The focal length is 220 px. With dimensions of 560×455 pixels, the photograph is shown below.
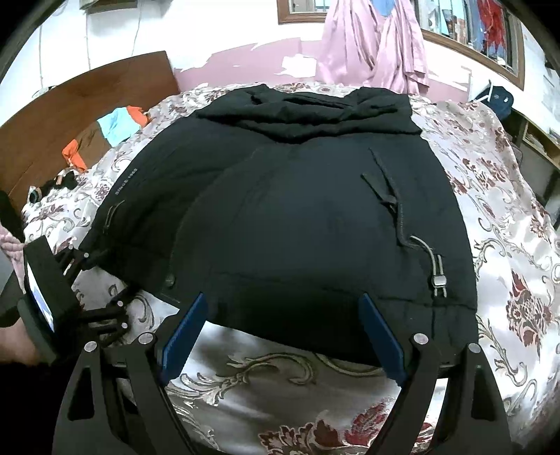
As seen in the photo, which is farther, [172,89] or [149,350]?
[172,89]

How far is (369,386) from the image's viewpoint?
0.373 feet

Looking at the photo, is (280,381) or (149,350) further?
(280,381)

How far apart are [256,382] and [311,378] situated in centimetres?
4.8

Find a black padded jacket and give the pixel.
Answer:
[298, 210]

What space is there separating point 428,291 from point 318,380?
0.104m

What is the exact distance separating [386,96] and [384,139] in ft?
0.662

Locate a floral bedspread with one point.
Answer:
(508, 245)

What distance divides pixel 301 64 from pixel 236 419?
152.5 centimetres

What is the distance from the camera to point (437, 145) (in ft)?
1.082

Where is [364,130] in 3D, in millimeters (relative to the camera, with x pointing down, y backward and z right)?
(-185, -322, 144)

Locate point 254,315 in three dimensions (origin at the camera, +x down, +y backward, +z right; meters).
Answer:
(0.053, -0.139, -0.018)

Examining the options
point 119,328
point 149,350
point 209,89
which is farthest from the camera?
point 209,89

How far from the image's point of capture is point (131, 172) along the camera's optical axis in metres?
0.293

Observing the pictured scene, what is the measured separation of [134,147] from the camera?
65.6 centimetres

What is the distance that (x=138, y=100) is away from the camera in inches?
36.51

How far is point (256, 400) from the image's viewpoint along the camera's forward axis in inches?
5.59

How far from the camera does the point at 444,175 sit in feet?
0.721

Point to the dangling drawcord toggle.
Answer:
(438, 277)

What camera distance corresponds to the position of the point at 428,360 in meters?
0.054
